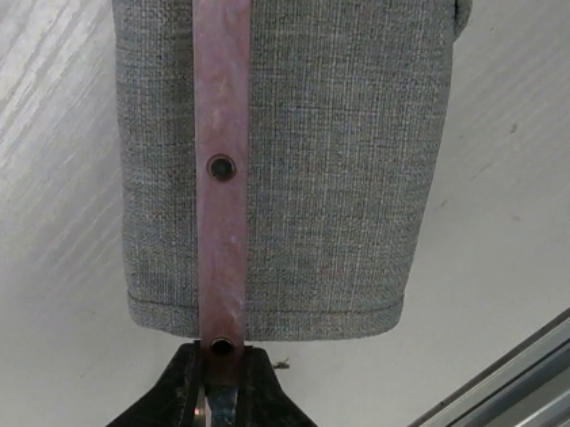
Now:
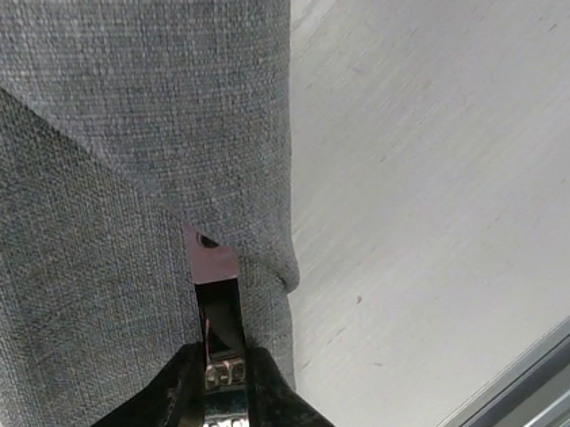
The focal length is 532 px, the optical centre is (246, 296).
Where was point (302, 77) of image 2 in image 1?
out of view
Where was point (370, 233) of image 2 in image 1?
[543, 42]
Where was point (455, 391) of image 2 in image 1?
out of view
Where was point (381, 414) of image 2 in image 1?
[505, 285]
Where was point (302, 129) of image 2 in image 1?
out of view
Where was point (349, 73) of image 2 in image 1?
out of view
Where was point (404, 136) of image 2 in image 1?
out of view
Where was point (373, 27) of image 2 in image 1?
out of view
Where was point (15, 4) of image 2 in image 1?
out of view
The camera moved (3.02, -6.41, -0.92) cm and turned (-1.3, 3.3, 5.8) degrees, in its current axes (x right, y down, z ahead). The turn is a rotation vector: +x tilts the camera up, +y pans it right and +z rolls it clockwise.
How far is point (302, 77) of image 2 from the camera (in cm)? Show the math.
In image 1: out of view, so can't triangulate
Depth by eye ~ 13.1 cm
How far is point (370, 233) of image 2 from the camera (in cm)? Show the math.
In image 1: (543, 42)
Lens distortion: small
Without the rotation = (543, 42) rotated by (1.3, -3.3, -5.8) degrees = (480, 8)
Shift in y = 8 - 233 = -225 px
Pixels from centre = 8 - 296 = -288 px
Depth = (focal length * move down - pixels from centre * move ahead) / shift = (532 * (-6.41) - (-288) * (-0.92)) / (-225) = (-3410.12 - 264.96) / (-225) = -3675.08 / (-225) = 16.3 cm
